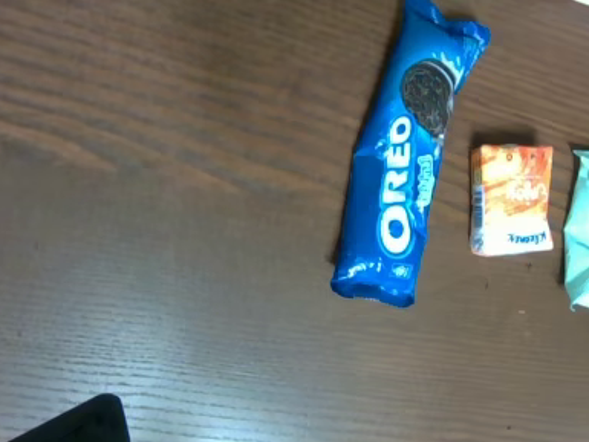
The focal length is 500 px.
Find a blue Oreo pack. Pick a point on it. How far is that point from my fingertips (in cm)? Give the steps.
Where the fingertips would meet: pixel (355, 424), depth ≈ 9.5 cm
Blue Oreo pack: pixel (442, 43), depth ≈ 31.0 cm
Ahead = object depth - fingertip depth = 31.0 - 9.5 = 21.5 cm
Right of the fingertips ≈ 5.2 cm
Down from the fingertips ≈ -16.2 cm
Total distance = sqrt(ahead^2 + right^2 + down^2) = sqrt(21.5^2 + 5.2^2 + (-16.2)^2) = 27.4 cm
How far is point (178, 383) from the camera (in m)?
0.31
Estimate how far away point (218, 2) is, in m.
0.30
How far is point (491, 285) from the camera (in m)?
0.37
